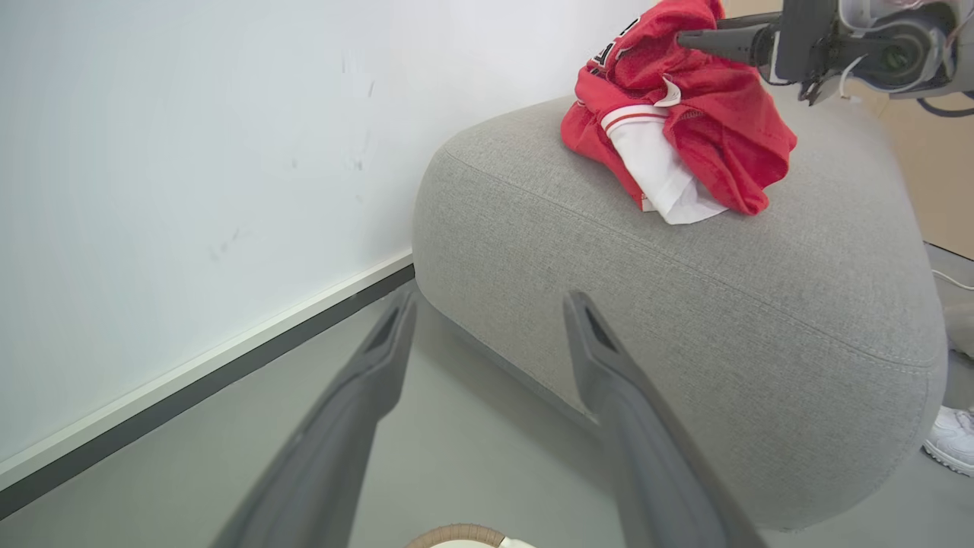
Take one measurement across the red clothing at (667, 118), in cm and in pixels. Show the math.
Real size ≈ 18.7 cm
Opposite edges: (621, 33), (720, 213)
Size in pixels = sqrt((720 - 621)^2 + (213 - 33)^2) = 205 px
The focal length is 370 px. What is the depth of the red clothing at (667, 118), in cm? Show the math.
Distance = focal length * real size / size in pixels = 370 * 18.7 / 205 = 33.8 cm
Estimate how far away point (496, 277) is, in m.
0.405
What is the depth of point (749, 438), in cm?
30.2
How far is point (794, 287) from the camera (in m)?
0.282
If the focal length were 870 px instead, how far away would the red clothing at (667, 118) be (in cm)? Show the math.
Distance = focal length * real size / size in pixels = 870 * 18.7 / 205 = 79.4 cm
